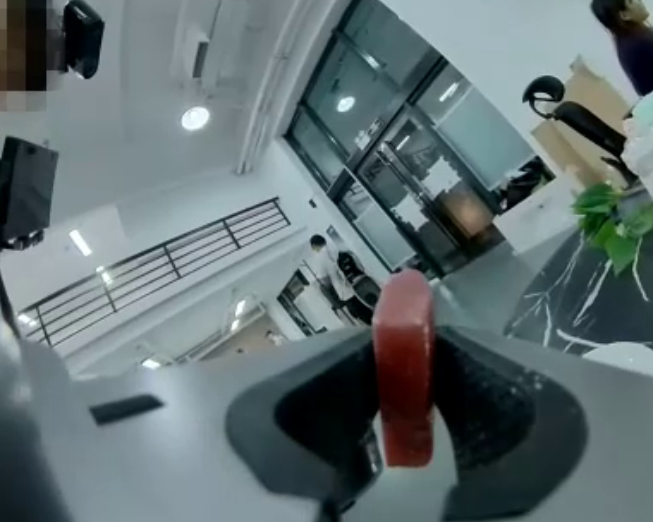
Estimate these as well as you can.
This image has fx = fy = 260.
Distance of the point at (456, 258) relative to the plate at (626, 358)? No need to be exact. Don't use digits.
four hundred ten centimetres

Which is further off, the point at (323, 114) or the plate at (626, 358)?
the point at (323, 114)

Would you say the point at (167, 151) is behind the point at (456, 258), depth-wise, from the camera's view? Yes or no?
yes

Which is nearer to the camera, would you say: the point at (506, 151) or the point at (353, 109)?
the point at (506, 151)

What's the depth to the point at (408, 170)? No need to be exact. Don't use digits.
three hundred seventy-five centimetres

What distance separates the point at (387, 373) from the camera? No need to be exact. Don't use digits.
eleven centimetres

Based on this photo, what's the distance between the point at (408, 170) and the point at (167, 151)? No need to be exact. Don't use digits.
five hundred thirty-one centimetres

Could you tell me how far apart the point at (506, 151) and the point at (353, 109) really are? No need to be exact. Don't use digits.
two hundred sixty-nine centimetres

